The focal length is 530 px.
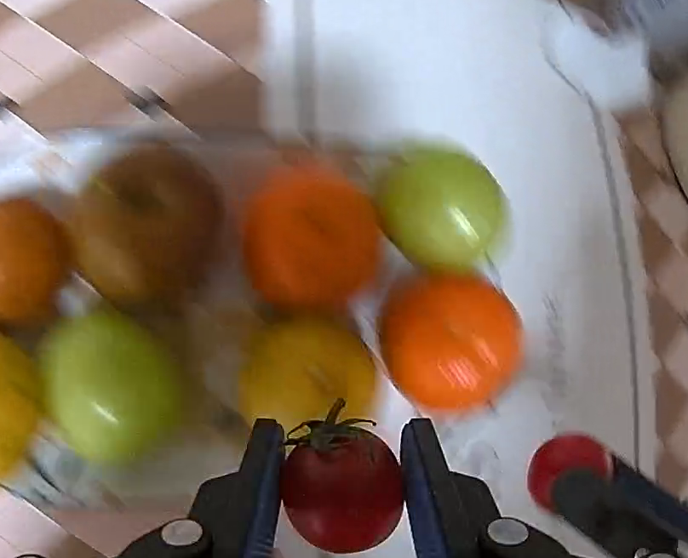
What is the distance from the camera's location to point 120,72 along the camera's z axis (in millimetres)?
246

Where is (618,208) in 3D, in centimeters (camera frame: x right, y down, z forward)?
(20.1, -5.3, 34.3)

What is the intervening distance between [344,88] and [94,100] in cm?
13.9

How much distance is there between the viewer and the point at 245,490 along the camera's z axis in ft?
0.29

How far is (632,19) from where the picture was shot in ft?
1.19

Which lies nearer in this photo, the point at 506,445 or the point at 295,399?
the point at 295,399

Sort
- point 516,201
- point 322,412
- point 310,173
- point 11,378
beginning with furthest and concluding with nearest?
point 516,201
point 310,173
point 322,412
point 11,378

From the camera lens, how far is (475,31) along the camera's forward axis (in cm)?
33.0

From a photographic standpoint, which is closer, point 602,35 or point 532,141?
point 532,141

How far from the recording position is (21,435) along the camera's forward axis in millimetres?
150

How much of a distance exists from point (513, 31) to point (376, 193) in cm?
21.8

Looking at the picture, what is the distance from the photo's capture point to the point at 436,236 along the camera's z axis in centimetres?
21.4

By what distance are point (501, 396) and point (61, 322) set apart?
0.754 feet

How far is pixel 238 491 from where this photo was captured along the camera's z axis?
9.0cm

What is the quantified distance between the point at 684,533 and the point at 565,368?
17.0cm

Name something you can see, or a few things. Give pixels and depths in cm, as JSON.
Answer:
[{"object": "brown apple", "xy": [147, 224], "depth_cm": 17.6}, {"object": "tablecloth", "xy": [420, 59], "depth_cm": 30.8}, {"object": "dark red tomato", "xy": [343, 497], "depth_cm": 10.5}]

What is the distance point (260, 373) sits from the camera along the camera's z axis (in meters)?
0.19

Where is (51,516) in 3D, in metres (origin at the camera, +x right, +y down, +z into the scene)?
(-0.136, 0.110, 0.197)
